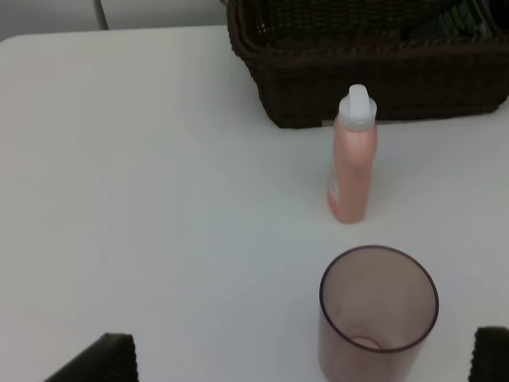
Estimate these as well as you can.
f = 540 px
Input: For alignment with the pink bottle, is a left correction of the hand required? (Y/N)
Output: N
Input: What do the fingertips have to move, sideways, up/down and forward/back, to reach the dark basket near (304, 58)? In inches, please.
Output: To get to the dark basket near (304, 58): 0.5 inches to the right, 0.9 inches up and 14.0 inches forward.
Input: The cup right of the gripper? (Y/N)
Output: Y
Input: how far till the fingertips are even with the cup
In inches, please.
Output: 8.5 inches more.
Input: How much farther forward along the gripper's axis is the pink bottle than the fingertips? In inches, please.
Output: Around 11.3 inches forward.
